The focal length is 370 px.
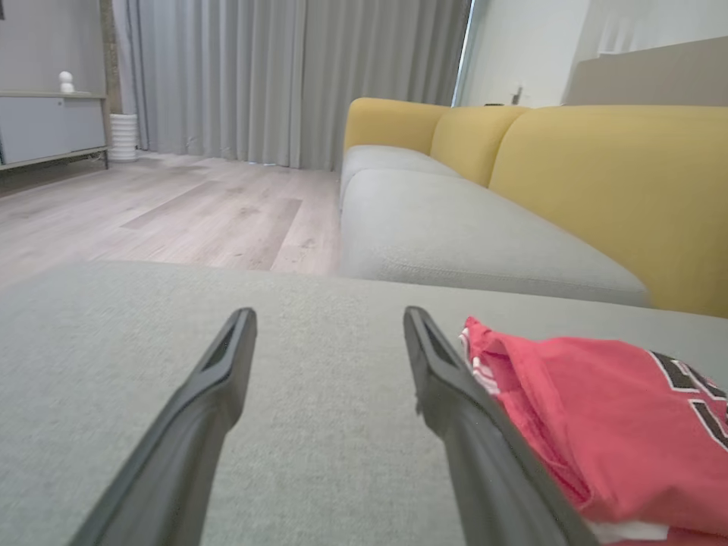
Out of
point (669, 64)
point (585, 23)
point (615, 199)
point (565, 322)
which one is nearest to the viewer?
point (565, 322)

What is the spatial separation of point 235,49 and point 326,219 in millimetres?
2182

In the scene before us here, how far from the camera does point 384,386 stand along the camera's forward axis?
0.278m

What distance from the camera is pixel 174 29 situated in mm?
3071

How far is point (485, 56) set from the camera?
275.3 cm

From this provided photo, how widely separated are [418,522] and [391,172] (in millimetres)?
1392

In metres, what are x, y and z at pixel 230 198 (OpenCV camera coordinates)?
(-0.801, -0.451, 2.181)

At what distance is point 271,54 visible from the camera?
3193 millimetres

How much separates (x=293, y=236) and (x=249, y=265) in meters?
0.425

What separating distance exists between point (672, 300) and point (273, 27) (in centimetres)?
347.9

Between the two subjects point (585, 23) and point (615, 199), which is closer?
point (615, 199)

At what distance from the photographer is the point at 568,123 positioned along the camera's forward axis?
3.900 feet

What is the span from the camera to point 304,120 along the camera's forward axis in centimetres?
341.8

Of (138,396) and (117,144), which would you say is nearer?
(138,396)

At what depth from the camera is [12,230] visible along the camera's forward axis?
133.1cm

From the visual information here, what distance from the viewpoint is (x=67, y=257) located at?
1.188 metres

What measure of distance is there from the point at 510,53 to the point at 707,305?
7.175 feet

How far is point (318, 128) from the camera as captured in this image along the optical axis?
11.329ft

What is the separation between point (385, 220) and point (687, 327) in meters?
0.547

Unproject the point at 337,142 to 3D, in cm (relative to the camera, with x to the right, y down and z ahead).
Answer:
(-25.1, -122.5, 351.0)

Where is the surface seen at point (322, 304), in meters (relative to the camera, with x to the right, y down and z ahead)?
(-0.044, 0.033, 0.387)

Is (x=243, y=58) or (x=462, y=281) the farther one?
(x=243, y=58)

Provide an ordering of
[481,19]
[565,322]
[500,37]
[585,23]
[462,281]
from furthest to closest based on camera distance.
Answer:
[481,19] → [500,37] → [585,23] → [462,281] → [565,322]
